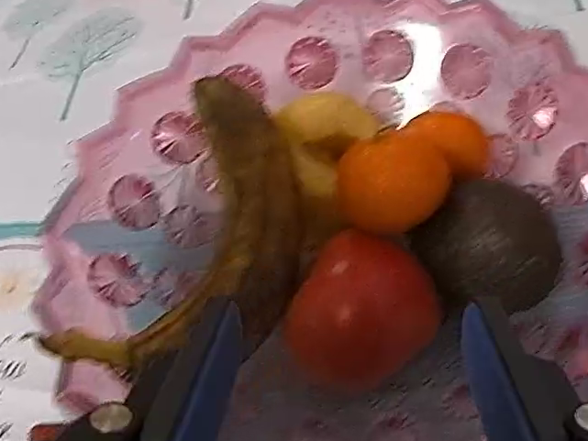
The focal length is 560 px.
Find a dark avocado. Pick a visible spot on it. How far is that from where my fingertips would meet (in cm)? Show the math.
Where the fingertips would meet: at (354, 318), depth ≈ 12.9 cm
Dark avocado: at (487, 243), depth ≈ 20.7 cm
Ahead = object depth − fingertip depth = 20.7 − 12.9 = 7.8 cm
Right of the fingertips ≈ 5.1 cm
Down from the fingertips ≈ -0.6 cm
Distance = √(ahead² + right² + down²) = √(7.8² + 5.1² + (-0.6)²) = 9.3 cm
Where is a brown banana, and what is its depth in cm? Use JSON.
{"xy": [256, 193], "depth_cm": 21.3}
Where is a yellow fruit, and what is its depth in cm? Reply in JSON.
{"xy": [316, 119], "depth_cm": 25.2}
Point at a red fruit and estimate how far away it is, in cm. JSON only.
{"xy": [358, 320], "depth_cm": 19.7}
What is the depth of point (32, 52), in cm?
43.1
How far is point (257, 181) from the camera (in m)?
0.21
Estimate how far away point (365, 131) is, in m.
0.25
